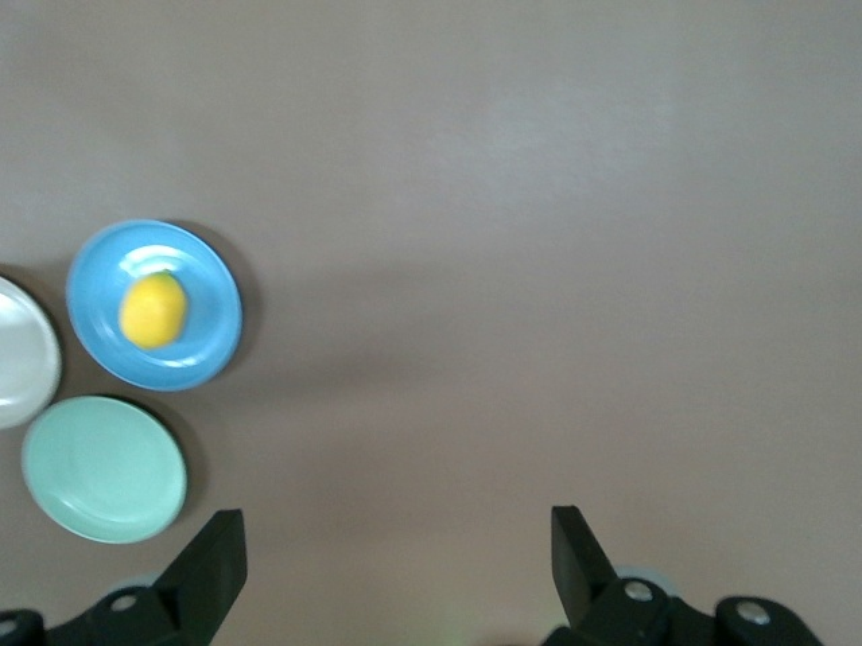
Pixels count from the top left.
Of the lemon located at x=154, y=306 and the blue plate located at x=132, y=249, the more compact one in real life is the lemon.
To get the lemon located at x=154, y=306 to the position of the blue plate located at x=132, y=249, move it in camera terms 5.0 cm to the left, 6.7 cm up and 4.6 cm forward.
